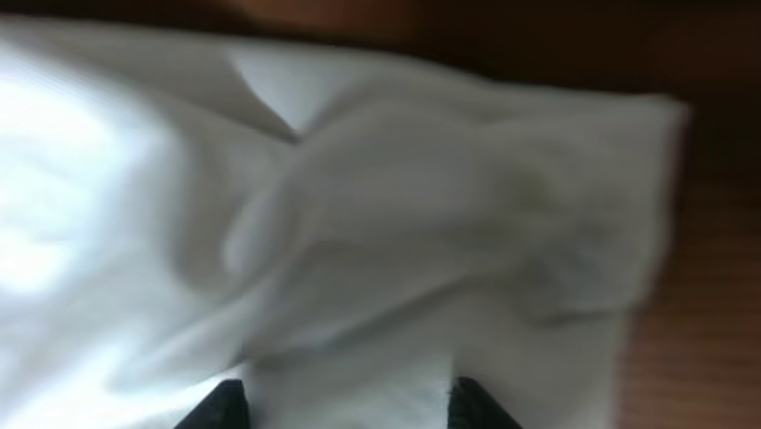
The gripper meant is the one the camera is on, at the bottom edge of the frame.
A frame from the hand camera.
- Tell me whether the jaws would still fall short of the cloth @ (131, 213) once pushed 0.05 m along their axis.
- No
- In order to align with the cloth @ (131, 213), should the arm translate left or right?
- Looks like left.
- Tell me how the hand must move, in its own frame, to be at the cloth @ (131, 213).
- You'd move 0.043 m to the left, 0.026 m up and 0.029 m forward.
